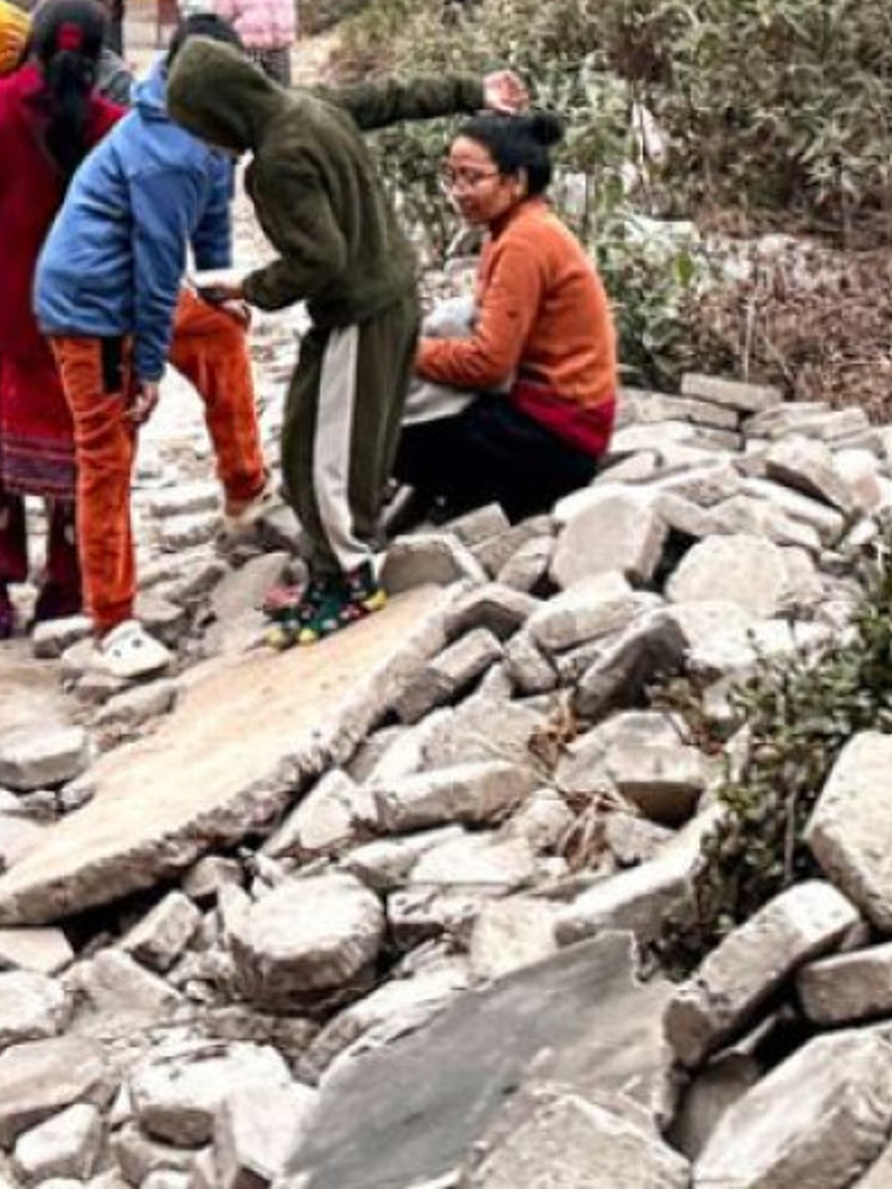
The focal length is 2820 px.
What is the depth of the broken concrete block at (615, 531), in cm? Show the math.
Opposite edges: (554, 537), (667, 537)
Actual size ≈ 25.9 cm
Size in pixels = 667 - 554 = 113 px
Depth = focal length · actual size / size in pixels = 2820 · 25.9 / 113 = 646.4 cm
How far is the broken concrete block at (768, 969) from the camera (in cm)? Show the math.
Opposite edges: (666, 1042), (843, 893)
Actual size ≈ 32.7 cm
Size in pixels = √((843 - 666)² + (1042 - 893)²) = 231 px
Depth = focal length · actual size / size in pixels = 2820 · 32.7 / 231 = 399.2 cm
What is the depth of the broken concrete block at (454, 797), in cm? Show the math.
Opposite edges: (370, 802), (539, 785)
Actual size ≈ 33.3 cm
Size in pixels = √((539 - 370)² + (802 - 785)²) = 170 px
Depth = focal length · actual size / size in pixels = 2820 · 33.3 / 170 = 552.4 cm
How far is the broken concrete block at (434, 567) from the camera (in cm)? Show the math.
Opposite edges: (382, 580), (482, 566)
Actual size ≈ 25.3 cm
Size in pixels = √((482 - 382)² + (580 - 566)²) = 101 px
Depth = focal length · actual size / size in pixels = 2820 · 25.3 / 101 = 706.4 cm
